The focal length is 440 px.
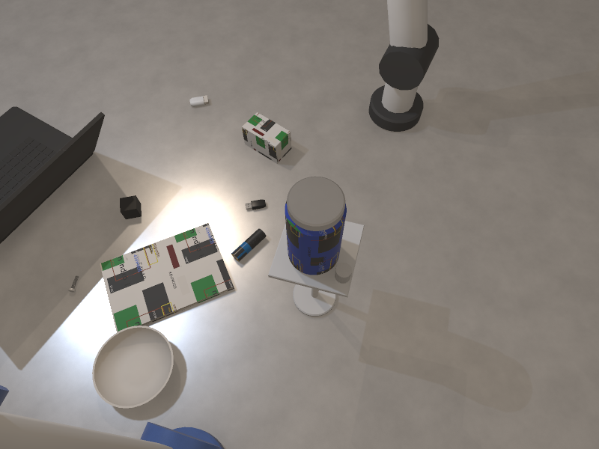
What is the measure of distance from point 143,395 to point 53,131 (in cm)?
60.4

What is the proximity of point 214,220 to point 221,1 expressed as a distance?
667mm

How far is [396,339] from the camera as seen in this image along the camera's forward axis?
0.743 meters

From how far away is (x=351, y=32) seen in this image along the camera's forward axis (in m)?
1.111

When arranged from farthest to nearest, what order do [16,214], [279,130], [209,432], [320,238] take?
[279,130]
[16,214]
[209,432]
[320,238]

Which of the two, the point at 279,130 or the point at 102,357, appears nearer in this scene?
the point at 102,357

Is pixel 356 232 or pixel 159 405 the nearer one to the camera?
pixel 356 232

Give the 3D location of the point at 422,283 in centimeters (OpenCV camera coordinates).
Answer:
(22.0, 10.5, 79.1)

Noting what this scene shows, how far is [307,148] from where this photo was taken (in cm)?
93.7

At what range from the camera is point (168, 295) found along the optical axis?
0.773 m

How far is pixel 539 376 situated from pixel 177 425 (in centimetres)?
58.0

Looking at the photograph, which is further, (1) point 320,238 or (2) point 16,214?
(2) point 16,214

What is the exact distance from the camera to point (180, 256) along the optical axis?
80.9 centimetres

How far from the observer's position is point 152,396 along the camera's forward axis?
0.681m

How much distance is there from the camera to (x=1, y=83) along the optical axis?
103.6 centimetres

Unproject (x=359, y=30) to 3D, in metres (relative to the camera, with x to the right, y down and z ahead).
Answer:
(0.150, -0.489, 1.115)

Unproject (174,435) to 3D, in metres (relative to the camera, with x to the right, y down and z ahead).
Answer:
(-0.152, 0.255, 0.536)

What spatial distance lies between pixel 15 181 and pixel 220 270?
0.469 m

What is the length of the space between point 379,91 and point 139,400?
757 millimetres

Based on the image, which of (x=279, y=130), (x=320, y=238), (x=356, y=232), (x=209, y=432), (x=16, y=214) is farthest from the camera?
(x=279, y=130)

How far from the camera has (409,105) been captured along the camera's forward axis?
924 mm

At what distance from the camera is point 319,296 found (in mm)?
772

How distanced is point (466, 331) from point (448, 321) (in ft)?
0.106
